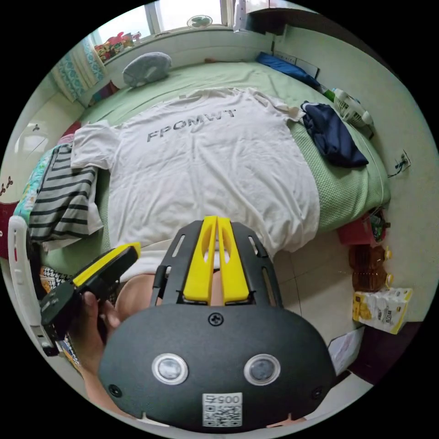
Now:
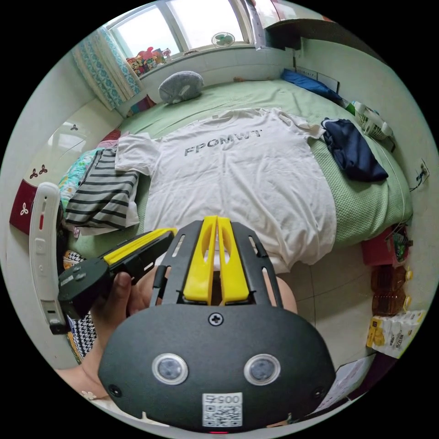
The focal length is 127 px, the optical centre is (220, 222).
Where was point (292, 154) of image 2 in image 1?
[271, 137]
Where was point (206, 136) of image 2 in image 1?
[172, 118]
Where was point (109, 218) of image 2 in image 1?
[70, 227]
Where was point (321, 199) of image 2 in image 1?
[304, 185]
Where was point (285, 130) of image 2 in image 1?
[261, 110]
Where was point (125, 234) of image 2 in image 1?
[90, 243]
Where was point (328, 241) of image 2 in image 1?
[311, 228]
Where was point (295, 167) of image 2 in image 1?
[274, 151]
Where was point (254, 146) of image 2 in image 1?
[227, 127]
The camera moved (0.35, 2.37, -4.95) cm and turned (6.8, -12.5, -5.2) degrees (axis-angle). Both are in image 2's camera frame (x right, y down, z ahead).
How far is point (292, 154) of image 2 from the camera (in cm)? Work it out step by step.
Same point in image 1: (271, 137)
Lens distortion: too large to triangulate
Depth ≈ 36.1 cm
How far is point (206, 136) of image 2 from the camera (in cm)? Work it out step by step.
Same point in image 1: (172, 118)
Lens distortion: too large to triangulate
Depth ≈ 51.4 cm
